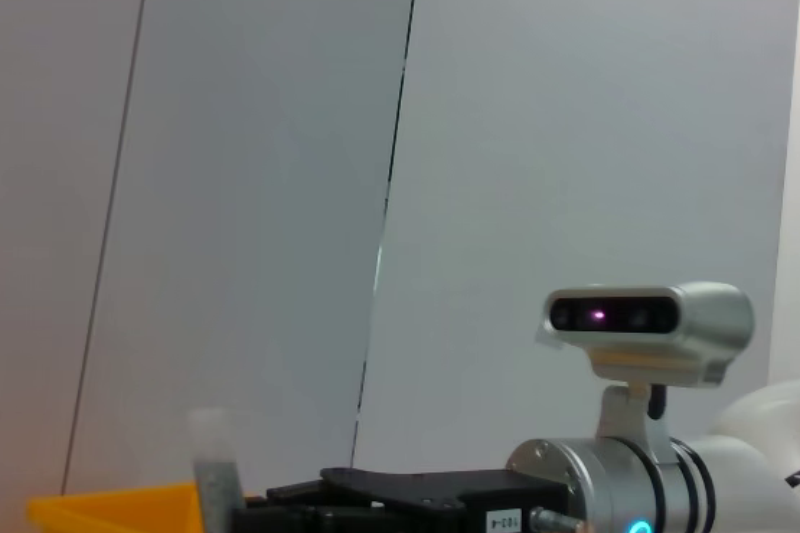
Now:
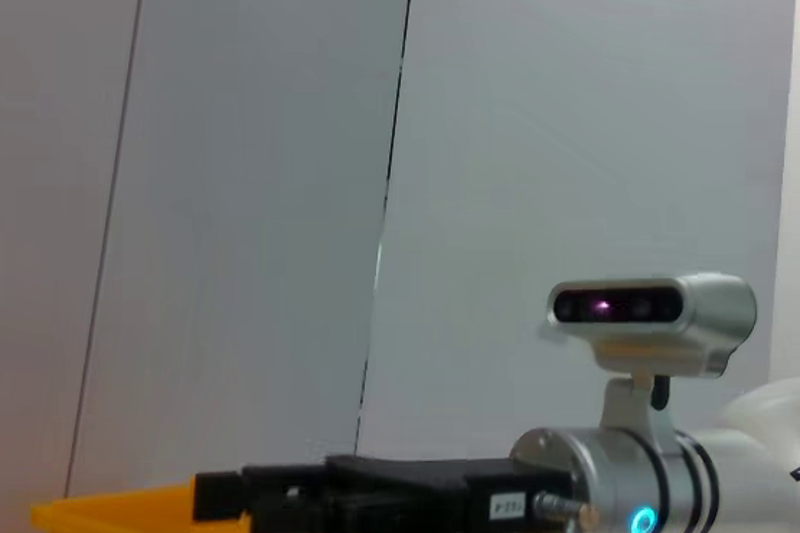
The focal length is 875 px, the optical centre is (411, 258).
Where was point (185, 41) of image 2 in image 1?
[187, 38]
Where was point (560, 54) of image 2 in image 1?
[562, 56]
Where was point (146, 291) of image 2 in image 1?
[145, 289]
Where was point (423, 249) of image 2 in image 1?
[423, 250]
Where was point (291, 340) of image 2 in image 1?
[291, 340]
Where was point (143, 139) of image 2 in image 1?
[144, 136]
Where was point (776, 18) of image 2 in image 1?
[779, 22]
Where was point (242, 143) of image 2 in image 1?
[243, 141]
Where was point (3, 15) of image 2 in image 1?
[4, 10]
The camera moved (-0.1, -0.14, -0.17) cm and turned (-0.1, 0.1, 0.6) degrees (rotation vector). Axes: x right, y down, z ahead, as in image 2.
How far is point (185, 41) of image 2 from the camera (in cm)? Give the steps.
Match in image 1: (187, 38)
Lens distortion: small
Without the rotation = (187, 38) rotated by (0.1, -0.1, -0.6) degrees = (183, 39)
Disparity in x = 183 − 185 = -2 px, too small to triangulate
Estimated depth ≈ 65.1 cm
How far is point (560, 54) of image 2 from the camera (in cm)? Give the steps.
Match in image 1: (562, 56)
Lens distortion: small
Without the rotation = (562, 56) rotated by (0.1, -0.1, -0.6) degrees = (558, 53)
Disparity in x = 558 − 560 = -2 px, too small to triangulate
Estimated depth ≈ 92.8 cm
